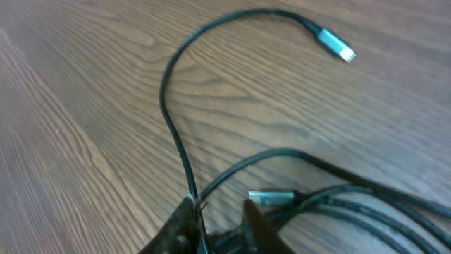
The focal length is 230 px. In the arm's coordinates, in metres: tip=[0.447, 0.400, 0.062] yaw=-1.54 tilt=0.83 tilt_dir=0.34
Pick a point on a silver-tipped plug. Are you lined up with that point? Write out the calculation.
Silver-tipped plug: pixel (331, 41)
Spot straight below the gripper: (254, 210)
Offset right in the picture ≈ 0.065 m
Offset up in the picture ≈ 0.117 m
Picture right, in the arm's axes = (cos(yaw), sin(yaw)) = (cos(-1.54), sin(-1.54)) = (0.031, -1.000)
Picture up, in the arm's axes = (-sin(yaw), cos(yaw)) = (1.000, 0.031)
Move = offset right × picture right + offset up × picture up = 0.065 × (0.031, -1.000) + 0.117 × (1.000, 0.031) = (0.119, -0.061) m
Target = tip + move = (0.447, 0.400) + (0.119, -0.061) = (0.566, 0.339) m
Distance to move = √(0.119² + (-0.061)²) = 0.134 m
Lined up (within 0.02 m)? 0.134 ≥ 0.02, so no
